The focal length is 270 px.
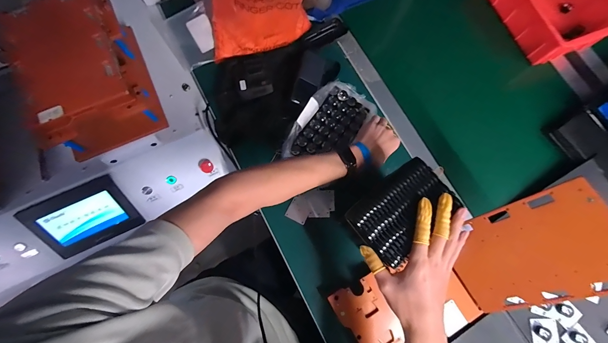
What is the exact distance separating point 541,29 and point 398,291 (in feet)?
2.221

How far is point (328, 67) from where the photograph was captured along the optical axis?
63.1 cm

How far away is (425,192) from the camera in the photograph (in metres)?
0.400

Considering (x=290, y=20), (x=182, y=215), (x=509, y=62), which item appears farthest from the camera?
(x=509, y=62)

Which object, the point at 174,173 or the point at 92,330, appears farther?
the point at 174,173

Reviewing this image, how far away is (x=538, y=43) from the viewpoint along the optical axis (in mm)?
632

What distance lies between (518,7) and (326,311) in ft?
2.644

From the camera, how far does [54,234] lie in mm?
599

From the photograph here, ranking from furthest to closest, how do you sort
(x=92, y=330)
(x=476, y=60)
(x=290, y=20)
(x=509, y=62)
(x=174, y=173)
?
(x=476, y=60) > (x=509, y=62) > (x=174, y=173) > (x=290, y=20) > (x=92, y=330)

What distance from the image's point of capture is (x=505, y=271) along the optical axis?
456mm

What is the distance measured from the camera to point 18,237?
1.921ft

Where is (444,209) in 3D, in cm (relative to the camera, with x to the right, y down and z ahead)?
(19.1, 5.2, 37.4)

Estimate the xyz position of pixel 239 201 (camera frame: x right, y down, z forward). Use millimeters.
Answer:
(-88, 41, 377)

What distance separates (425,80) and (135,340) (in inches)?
42.05

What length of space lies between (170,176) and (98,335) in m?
0.466

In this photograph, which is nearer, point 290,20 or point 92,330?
point 92,330

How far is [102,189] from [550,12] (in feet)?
3.863

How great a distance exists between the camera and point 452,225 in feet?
1.249

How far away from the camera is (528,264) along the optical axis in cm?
43.3

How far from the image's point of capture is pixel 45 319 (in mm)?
200

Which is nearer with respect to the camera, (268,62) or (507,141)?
(268,62)

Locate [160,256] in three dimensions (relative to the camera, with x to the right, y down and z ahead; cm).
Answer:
(-15.1, 8.9, 28.7)

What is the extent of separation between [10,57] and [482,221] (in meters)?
0.921
